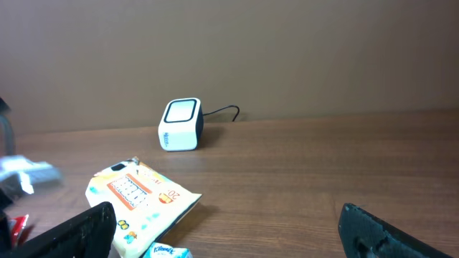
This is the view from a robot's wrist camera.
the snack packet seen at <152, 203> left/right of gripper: left
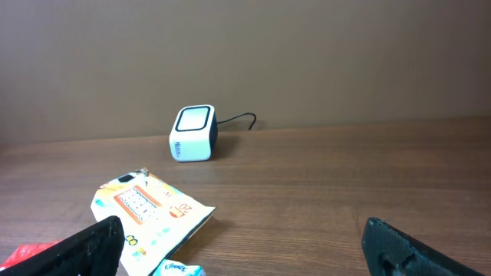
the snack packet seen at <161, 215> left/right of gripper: left
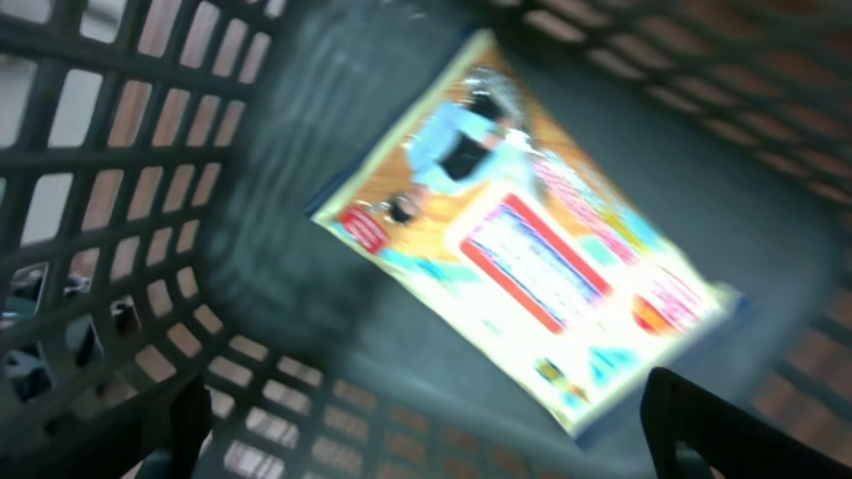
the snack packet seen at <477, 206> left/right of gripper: right
